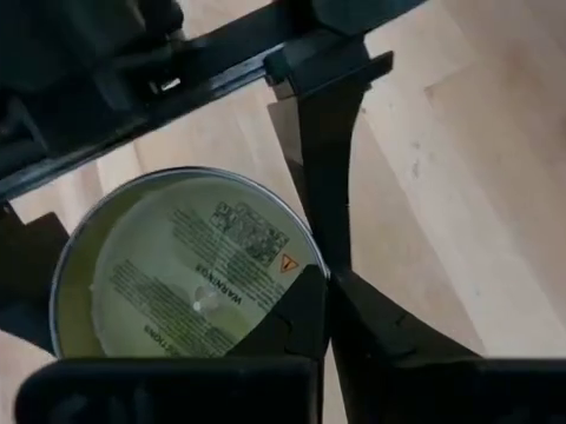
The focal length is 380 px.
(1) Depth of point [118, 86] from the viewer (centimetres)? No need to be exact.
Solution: 9 centimeters.
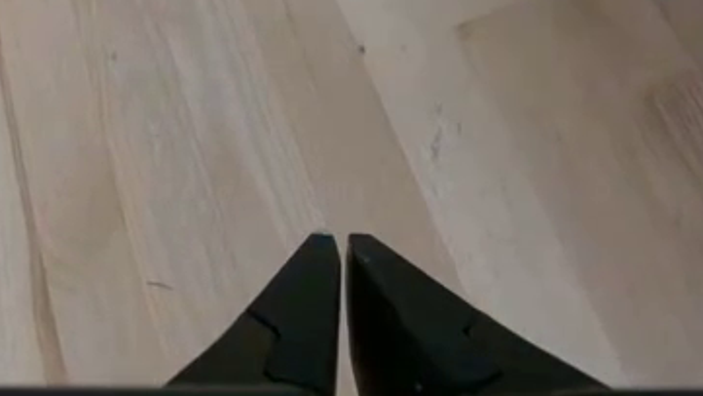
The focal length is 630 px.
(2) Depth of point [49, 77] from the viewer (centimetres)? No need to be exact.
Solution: 33 centimeters.
